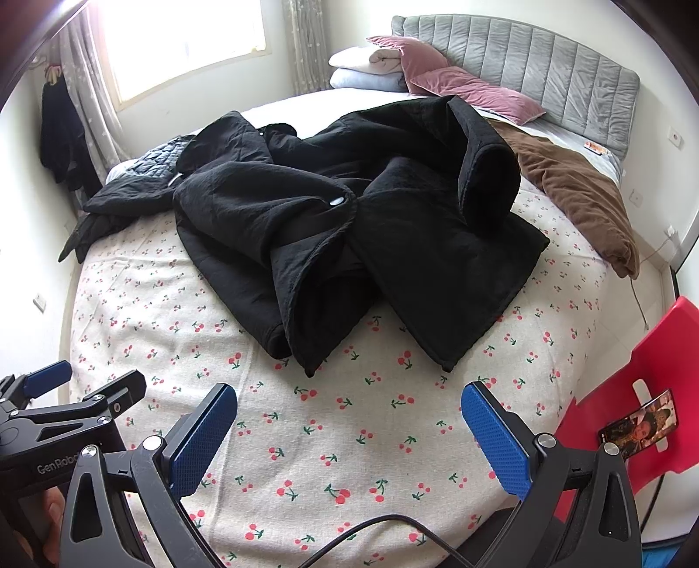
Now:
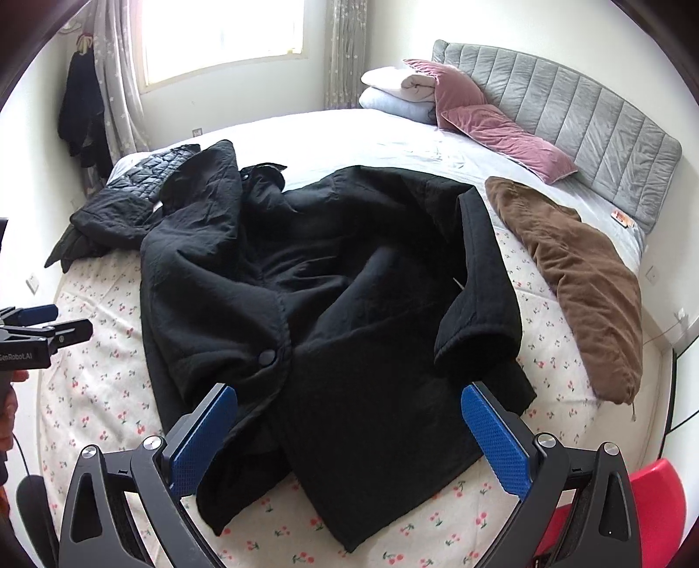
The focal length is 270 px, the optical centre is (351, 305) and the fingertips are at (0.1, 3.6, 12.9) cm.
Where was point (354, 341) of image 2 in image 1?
[398, 193]
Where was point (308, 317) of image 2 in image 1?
[357, 188]
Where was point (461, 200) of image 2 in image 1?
[450, 103]
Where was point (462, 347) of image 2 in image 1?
[478, 186]
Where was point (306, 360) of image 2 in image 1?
[368, 202]
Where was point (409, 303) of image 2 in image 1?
[427, 185]
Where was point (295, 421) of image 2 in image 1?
[371, 244]
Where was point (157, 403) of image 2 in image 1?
[219, 295]
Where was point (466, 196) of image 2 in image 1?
[453, 100]
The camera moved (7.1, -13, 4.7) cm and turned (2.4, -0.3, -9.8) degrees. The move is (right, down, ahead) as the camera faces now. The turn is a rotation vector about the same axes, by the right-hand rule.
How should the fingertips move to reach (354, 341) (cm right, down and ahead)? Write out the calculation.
Match in image 1: (398, 193)
Lens distortion: small
With the camera's turn undone = (398, 193) rotated by (-2.4, 0.3, 9.8) degrees = (416, 215)
Disparity in y = 215 − 341 = -126 px
Pixels from centre = 215 − 305 = -90 px
Depth = (focal length × move down − pixels from centre × move ahead) / disparity = (270 × (-13) − (-90) × 4.7) / (-126) = (-3510 − (-423)) / (-126) = -3087 / (-126) = 24.5 cm
Right of the camera = (x − centre x) × depth / focal length = (354 − 351) × 24.5 / 270 = 0.3 cm
Down from the camera = (y − centre y) × depth / focal length = (341 − 305) × 24.5 / 270 = 3.3 cm
From the fingertips = (right, down, depth) − fingertips = (0.3, 3.3, 24.5) − (0.1, 3.6, 12.9) = (0.2, -0.3, 11.6) cm
Between the fingers? no
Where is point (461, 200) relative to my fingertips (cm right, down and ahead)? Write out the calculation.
Match in image 1: (450, 103)
Lens distortion: too large to triangulate
Estimated depth ≈ 23.6 cm
Right of the camera ≈ 10.9 cm
Down from the camera ≈ -10.3 cm
From the fingertips = (right, down, depth) − fingertips = (10.9, -10.3, 23.6) − (0.1, 3.6, 12.9) = (10.8, -13.9, 10.7) cm
Between the fingers? no
